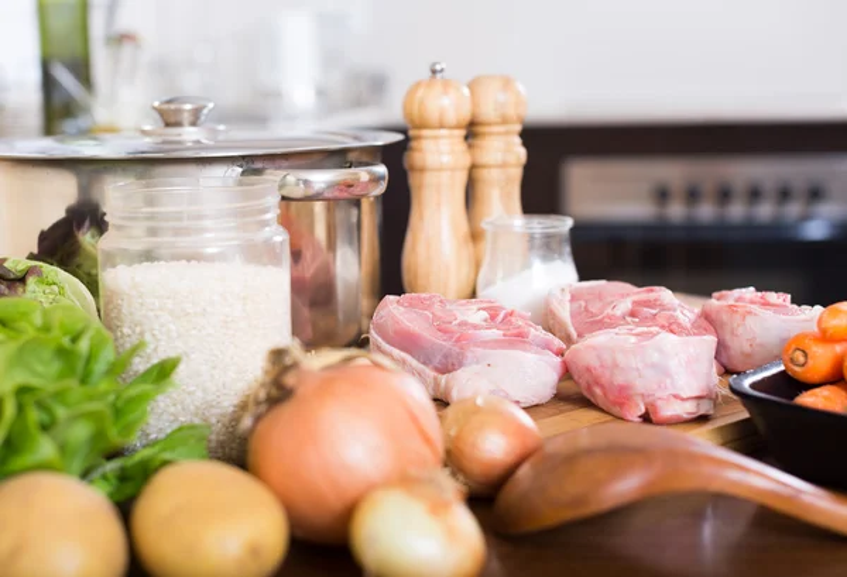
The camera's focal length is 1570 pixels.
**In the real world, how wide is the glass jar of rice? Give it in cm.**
10.1

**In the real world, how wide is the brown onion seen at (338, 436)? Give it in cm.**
8.9

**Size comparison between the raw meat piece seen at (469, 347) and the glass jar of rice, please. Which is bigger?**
glass jar of rice

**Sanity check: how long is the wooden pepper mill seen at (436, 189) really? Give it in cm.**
17.2

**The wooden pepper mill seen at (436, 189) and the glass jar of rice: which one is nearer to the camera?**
glass jar of rice

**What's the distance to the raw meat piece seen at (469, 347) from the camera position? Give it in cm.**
95.3

